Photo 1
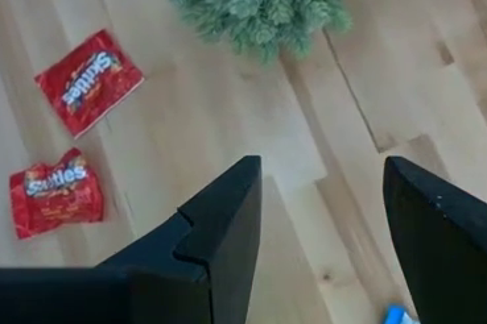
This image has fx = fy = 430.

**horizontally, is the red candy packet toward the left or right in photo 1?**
Left.

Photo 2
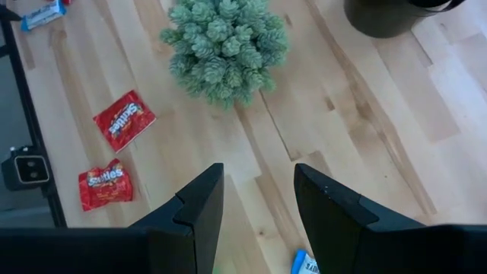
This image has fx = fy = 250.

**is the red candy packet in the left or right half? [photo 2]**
Left.

